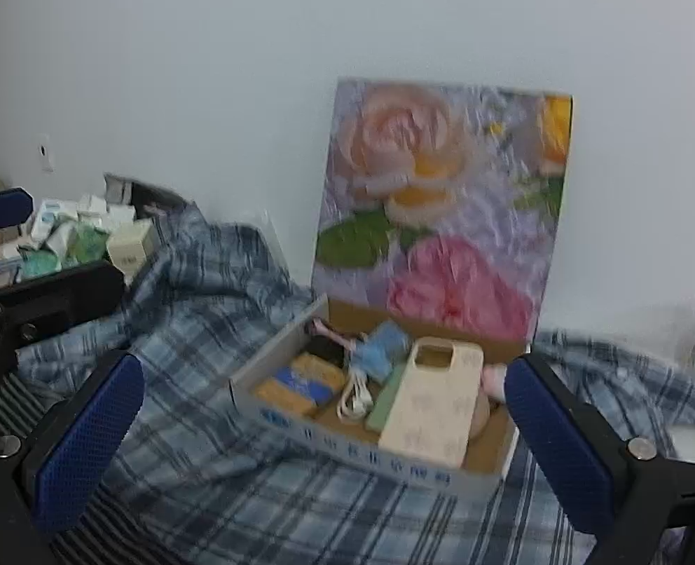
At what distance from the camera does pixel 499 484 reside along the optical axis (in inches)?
11.05

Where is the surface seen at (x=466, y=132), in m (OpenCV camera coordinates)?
(0.139, -0.170, 0.464)

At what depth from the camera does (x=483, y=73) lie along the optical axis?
1.500 feet

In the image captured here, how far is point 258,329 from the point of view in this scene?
0.503 m

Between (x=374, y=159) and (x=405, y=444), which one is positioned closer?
(x=405, y=444)

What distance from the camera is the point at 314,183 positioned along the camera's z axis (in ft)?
1.988

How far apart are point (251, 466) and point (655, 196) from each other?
52.2 centimetres

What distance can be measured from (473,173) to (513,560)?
15.50 inches

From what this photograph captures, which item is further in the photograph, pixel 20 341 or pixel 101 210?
pixel 101 210

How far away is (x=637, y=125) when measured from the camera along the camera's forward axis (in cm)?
40.1

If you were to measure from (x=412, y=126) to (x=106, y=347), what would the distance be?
1.434 ft

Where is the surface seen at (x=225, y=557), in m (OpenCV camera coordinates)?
(-0.078, 0.191, 0.243)

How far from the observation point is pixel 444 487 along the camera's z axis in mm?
300

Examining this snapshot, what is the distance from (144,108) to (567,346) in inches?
30.90

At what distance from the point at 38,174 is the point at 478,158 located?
1.120 metres

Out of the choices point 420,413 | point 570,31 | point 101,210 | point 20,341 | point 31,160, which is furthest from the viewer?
point 31,160

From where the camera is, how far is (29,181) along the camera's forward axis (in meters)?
0.973

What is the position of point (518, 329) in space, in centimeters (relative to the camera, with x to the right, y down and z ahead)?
(19.8, 5.8, 47.1)

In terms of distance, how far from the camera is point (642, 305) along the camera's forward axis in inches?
18.64

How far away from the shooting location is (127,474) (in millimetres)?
293

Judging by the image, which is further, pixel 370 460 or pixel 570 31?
pixel 570 31

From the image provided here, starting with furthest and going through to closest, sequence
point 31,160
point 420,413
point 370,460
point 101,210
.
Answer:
1. point 31,160
2. point 101,210
3. point 420,413
4. point 370,460

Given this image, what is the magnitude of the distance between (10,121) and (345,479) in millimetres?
1351
